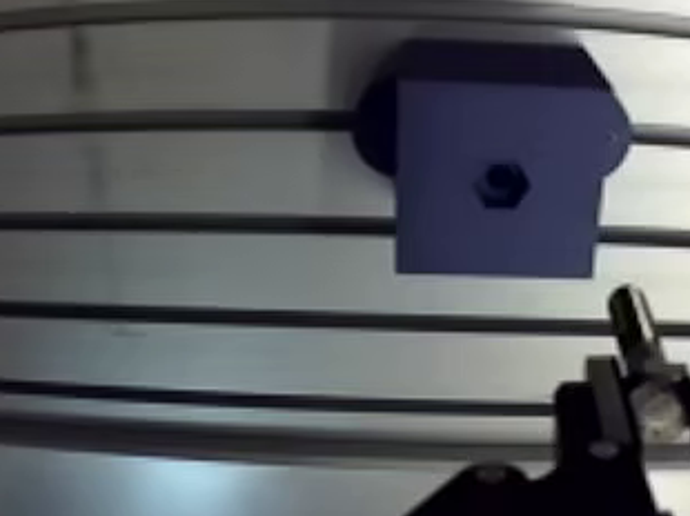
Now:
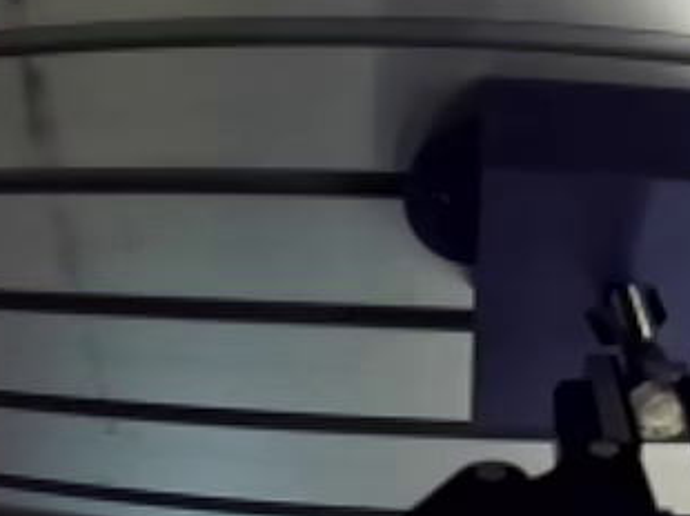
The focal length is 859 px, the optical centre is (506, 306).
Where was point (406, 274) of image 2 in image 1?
[352, 191]
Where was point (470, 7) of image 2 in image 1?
out of view
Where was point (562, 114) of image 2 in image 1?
[459, 56]
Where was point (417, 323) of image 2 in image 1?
[363, 231]
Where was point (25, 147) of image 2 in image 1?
[70, 96]
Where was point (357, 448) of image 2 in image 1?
[317, 340]
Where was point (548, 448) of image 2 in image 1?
[468, 338]
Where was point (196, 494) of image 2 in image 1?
[186, 391]
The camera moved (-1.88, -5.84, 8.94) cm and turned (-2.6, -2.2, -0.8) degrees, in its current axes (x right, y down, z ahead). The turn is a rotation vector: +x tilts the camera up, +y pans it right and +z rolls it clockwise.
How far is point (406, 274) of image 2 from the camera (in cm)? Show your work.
In image 1: (352, 191)
Lens distortion: small
Without the rotation = (352, 191) rotated by (2.6, 2.2, 0.8) degrees = (387, 150)
Disparity in y = 150 − 274 = -124 px
Pixels from centre = 150 − 306 = -156 px
Depth = (focal length × move down − pixels from centre × move ahead) / disparity = (859 × (-5.84) − (-156) × 8.94) / (-124) = (-5016.56 − (-1394.64)) / (-124) = -3621.92 / (-124) = 29.2 cm
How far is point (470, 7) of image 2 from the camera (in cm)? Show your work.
In image 1: out of view, so can't triangulate
Depth ≈ 23.5 cm
